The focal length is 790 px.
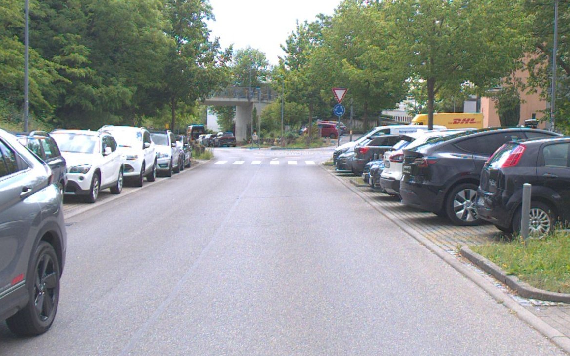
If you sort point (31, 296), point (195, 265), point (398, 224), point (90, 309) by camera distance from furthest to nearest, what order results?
point (398, 224) > point (195, 265) > point (90, 309) > point (31, 296)

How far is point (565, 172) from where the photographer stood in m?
10.9

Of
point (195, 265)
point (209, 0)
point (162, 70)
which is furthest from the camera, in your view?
point (209, 0)

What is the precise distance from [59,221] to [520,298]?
420 centimetres

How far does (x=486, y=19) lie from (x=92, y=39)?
70.0 feet

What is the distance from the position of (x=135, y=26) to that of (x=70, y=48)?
3274mm

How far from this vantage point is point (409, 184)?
45.2 feet

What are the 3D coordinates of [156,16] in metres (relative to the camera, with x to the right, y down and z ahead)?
(-6.03, -7.27, 37.63)

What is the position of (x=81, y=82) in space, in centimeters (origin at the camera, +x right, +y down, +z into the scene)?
(-898, -402, 3553)

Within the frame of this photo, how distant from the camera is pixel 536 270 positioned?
26.8ft

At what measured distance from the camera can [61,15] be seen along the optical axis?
3937 centimetres

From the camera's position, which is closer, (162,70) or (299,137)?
(162,70)

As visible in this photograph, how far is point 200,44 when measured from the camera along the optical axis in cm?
3828

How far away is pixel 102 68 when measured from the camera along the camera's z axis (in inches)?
1407

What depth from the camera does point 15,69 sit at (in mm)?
30407

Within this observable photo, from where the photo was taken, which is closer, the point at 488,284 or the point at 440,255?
the point at 488,284

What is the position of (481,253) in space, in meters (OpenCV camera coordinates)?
(2.42, 0.89, 9.66)

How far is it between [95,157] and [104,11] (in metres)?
17.7

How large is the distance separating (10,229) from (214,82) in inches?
1333

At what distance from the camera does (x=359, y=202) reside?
1872 cm

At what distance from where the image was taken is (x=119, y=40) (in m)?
39.1

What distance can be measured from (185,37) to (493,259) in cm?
3243
